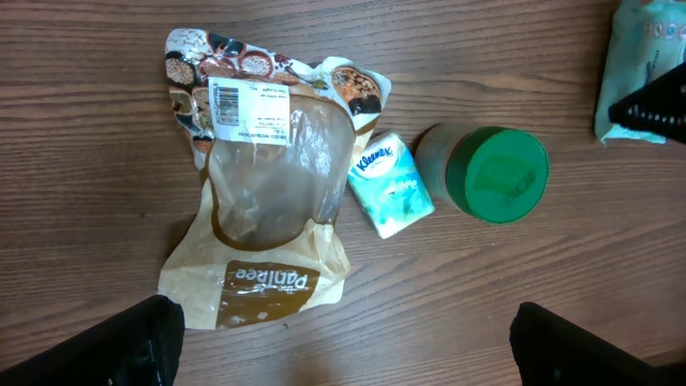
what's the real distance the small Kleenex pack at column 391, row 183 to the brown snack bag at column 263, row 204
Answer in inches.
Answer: Estimated: 4.0 inches.
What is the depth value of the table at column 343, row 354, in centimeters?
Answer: The depth is 34.0 centimeters.
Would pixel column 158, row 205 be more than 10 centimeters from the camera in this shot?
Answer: yes
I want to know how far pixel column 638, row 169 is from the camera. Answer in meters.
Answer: I'd estimate 0.367 meters.
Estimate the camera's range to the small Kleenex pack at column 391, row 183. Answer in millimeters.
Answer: The depth is 276 millimeters.
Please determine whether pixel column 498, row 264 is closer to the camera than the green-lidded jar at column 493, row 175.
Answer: no
